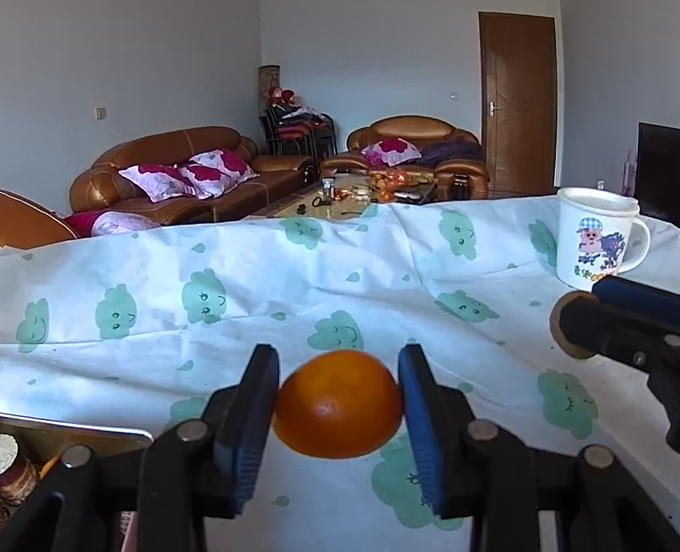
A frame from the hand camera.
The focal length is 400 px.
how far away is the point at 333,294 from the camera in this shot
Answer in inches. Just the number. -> 14.8
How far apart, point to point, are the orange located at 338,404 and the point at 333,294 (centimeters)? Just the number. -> 27.4
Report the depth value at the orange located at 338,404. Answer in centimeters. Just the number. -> 10.2
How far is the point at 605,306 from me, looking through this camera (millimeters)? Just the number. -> 119
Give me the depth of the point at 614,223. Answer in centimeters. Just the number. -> 32.8
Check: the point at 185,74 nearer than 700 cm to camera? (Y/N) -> Y
